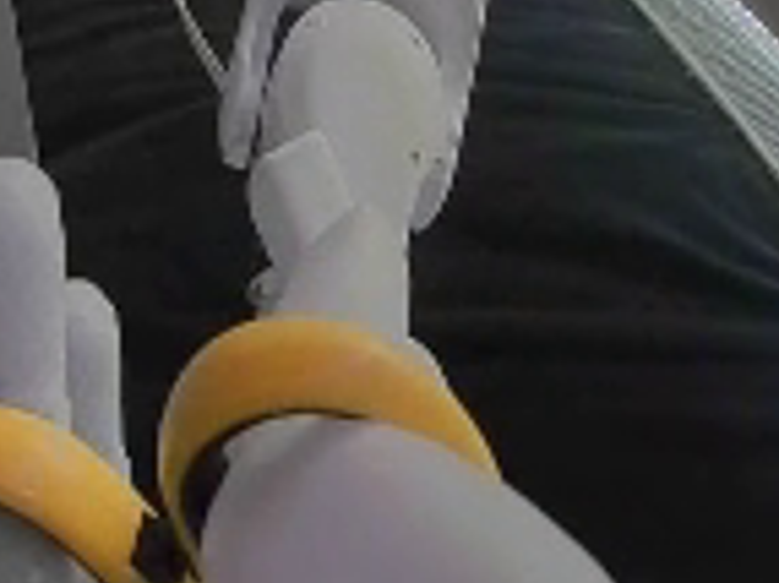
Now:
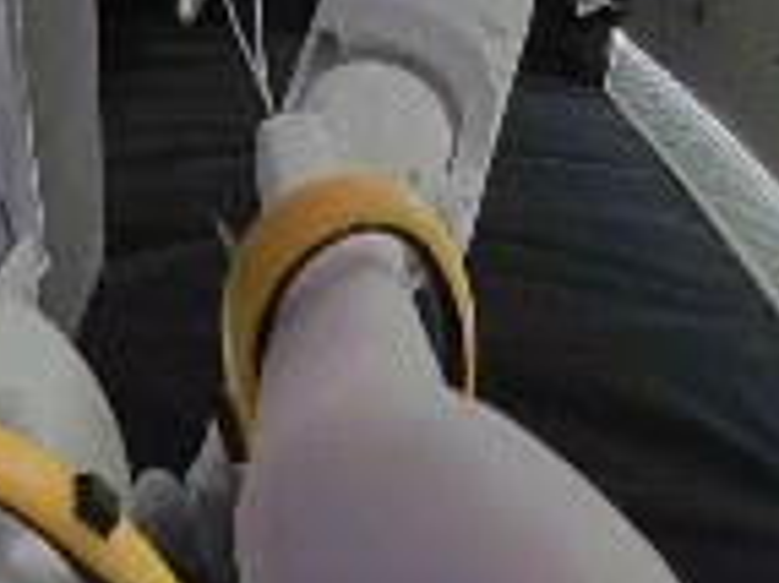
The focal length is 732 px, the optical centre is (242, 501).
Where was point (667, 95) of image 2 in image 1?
out of view
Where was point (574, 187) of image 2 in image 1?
[510, 6]
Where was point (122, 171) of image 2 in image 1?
[44, 63]
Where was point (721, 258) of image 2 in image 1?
[667, 64]
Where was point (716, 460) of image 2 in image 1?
[677, 275]
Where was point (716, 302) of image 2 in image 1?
[665, 111]
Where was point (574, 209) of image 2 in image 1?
[513, 30]
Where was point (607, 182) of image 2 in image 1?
out of view
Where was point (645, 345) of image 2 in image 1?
[597, 164]
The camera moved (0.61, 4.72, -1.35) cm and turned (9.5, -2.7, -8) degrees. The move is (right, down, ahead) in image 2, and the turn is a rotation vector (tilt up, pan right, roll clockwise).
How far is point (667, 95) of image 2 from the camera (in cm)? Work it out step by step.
In image 1: out of view, so can't triangulate
Depth ≈ 211.2 cm
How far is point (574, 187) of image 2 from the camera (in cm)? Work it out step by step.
In image 1: (510, 6)
Lens distortion: too large to triangulate
Depth ≈ 195.2 cm
